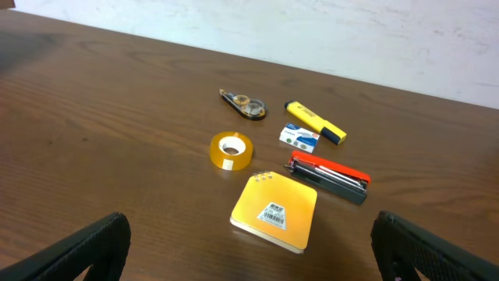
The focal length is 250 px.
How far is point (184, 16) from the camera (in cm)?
56.7
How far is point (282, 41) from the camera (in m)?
0.564
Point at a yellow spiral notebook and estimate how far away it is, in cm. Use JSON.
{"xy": [273, 213], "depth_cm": 26.5}
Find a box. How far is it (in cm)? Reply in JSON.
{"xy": [299, 136], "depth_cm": 36.7}
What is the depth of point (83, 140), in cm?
32.5
